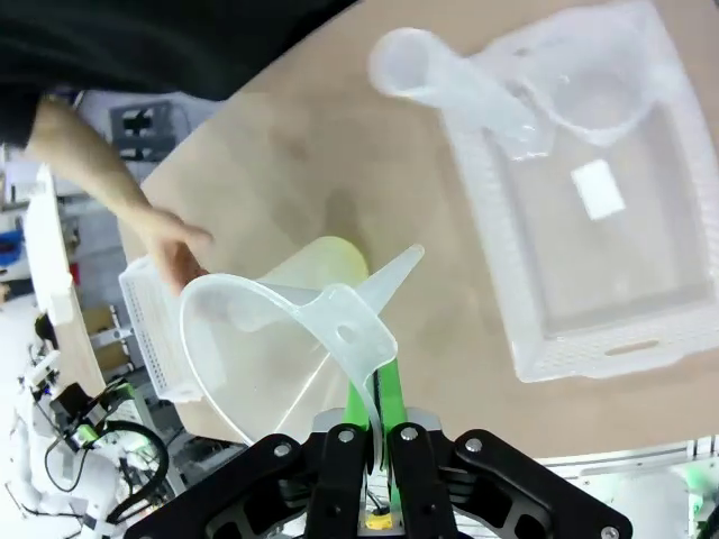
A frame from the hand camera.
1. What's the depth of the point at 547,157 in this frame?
Approximately 35.8 centimetres.
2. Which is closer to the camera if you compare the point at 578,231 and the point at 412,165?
The point at 578,231.
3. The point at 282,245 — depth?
Approximately 58.2 centimetres.
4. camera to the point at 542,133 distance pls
Approximately 35.5 centimetres.
